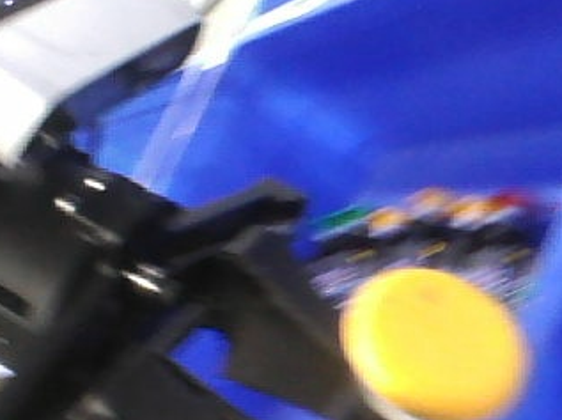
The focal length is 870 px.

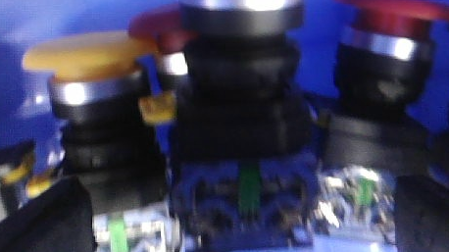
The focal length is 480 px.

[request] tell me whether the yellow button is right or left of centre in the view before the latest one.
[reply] right
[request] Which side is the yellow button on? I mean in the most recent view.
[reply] left
